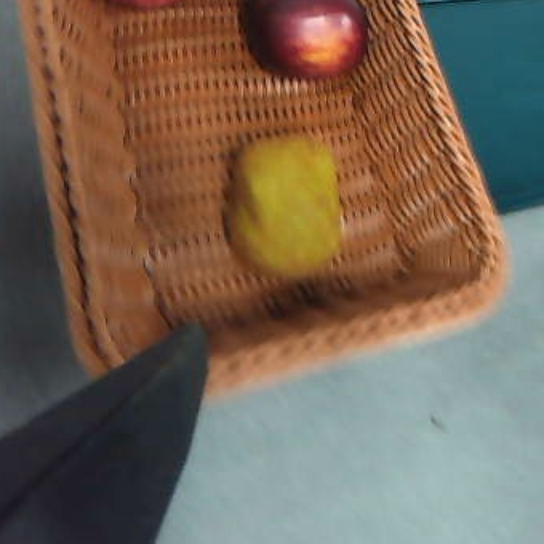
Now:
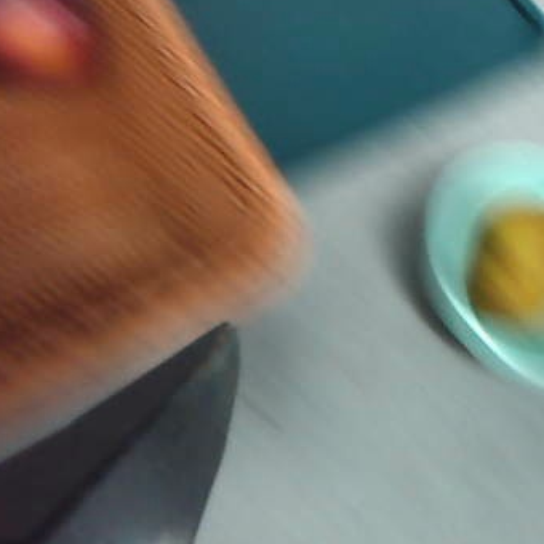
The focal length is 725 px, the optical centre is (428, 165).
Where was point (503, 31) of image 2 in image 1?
out of view
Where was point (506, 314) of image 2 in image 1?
out of view
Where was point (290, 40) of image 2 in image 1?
[506, 82]
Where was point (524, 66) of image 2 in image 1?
out of view
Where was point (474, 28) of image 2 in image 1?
out of view
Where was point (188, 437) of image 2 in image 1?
on the gripper
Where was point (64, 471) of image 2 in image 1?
on the gripper
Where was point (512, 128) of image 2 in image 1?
out of view
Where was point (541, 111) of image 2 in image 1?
out of view
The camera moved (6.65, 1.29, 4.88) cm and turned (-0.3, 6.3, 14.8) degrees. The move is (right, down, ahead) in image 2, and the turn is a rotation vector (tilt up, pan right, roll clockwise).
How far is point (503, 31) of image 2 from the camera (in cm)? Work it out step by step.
Match in image 1: out of view, so can't triangulate
Depth by eye ≈ 50.7 cm
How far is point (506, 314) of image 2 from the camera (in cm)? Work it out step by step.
Match in image 1: out of view, so can't triangulate
Depth by eye ≈ 36.6 cm
